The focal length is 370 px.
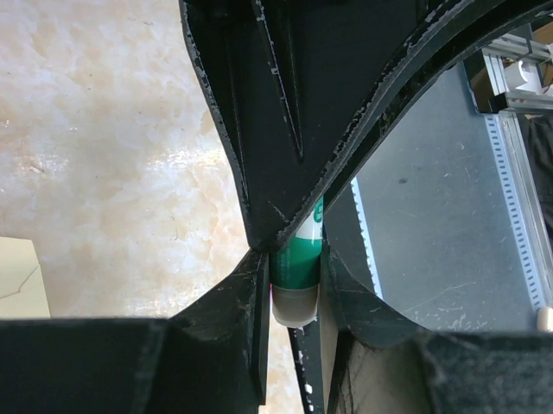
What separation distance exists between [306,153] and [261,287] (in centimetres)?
4.1

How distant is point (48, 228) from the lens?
0.29m

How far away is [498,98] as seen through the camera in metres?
0.66

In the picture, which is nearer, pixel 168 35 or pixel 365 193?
pixel 168 35

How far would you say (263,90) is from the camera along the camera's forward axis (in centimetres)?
10.7

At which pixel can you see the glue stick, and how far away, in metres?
[295,263], 0.129 metres

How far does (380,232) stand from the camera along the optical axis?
1.509ft

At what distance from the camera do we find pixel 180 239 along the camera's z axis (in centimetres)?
33.6

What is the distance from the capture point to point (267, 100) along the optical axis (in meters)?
0.11

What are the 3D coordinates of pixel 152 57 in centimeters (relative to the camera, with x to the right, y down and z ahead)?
(-11.6, -14.1, 35.5)

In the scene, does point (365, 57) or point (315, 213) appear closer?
point (365, 57)

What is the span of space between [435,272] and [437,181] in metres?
0.14

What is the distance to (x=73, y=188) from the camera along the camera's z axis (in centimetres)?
30.1

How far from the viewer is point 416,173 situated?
0.52 m

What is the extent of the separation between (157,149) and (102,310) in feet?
0.47

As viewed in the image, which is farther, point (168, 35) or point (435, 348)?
point (168, 35)

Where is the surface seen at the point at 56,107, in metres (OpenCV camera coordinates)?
(-0.176, -0.080, 0.306)

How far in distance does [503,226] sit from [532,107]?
0.942 ft
